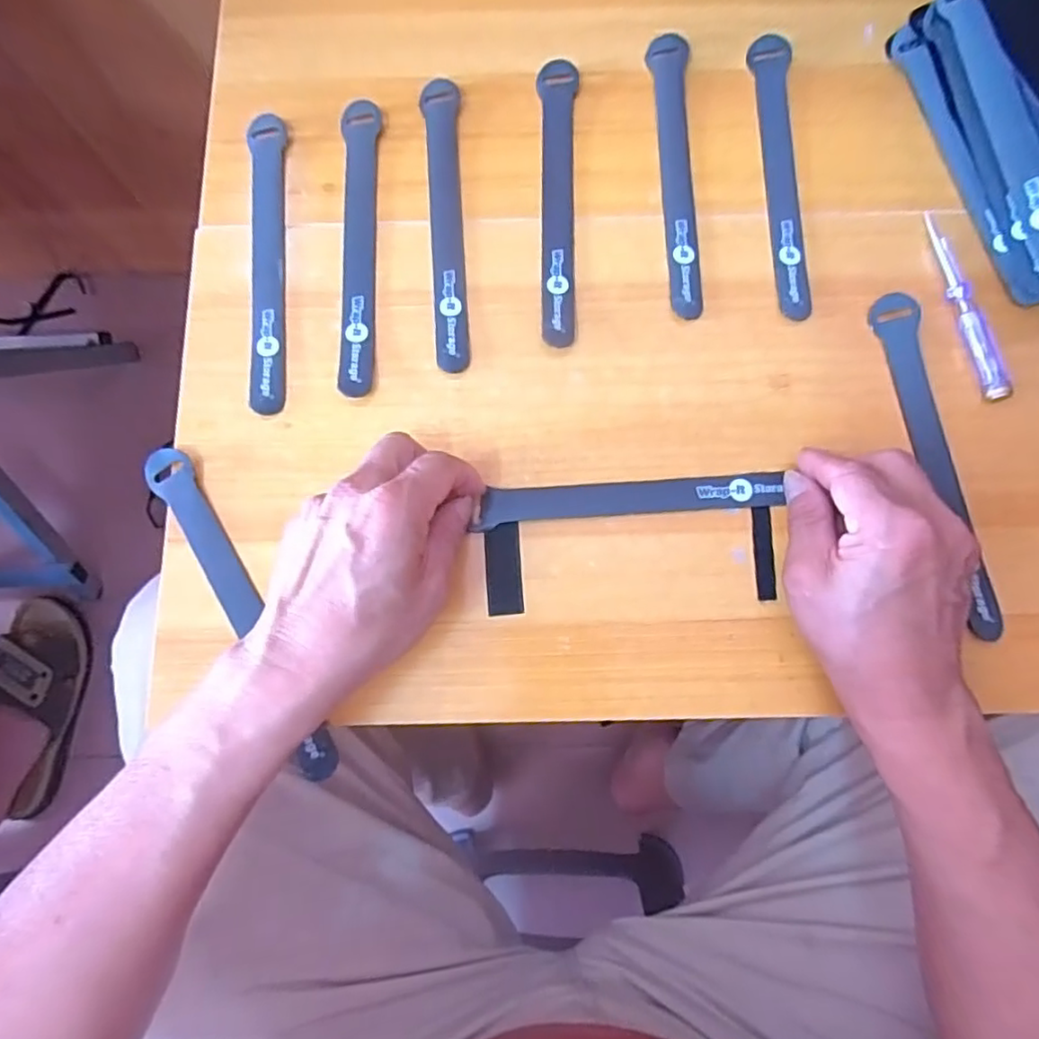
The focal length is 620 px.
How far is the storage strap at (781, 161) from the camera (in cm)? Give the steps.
Endpoints: (768, 34), (790, 320)
True size ≈ 17.8 cm
Size in the image = √((790 − 768)² + (320 − 34)²) = 287 px
Depth = focal length × true size / size in the image = 620 × 17.8 / 287 = 38.5 cm
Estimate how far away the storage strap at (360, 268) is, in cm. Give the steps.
Endpoints: (362, 101), (358, 397)
True size ≈ 18.1 cm
Size in the image = √((362 − 358)² + (397 − 101)²) = 296 px
Depth = focal length × true size / size in the image = 620 × 18.1 / 296 = 37.9 cm
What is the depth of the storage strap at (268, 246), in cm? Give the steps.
Endpoints: (268, 114), (266, 416)
True size ≈ 18.5 cm
Size in the image = √((268 − 266)² + (416 − 114)²) = 302 px
Depth = focal length × true size / size in the image = 620 × 18.5 / 302 = 38.0 cm
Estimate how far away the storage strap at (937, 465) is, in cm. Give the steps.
Endpoints: (887, 294), (1001, 637)
True size ≈ 20.2 cm
Size in the image = √((1001 − 887)² + (637 − 294)²) = 361 px
Depth = focal length × true size / size in the image = 620 × 20.2 / 361 = 34.7 cm
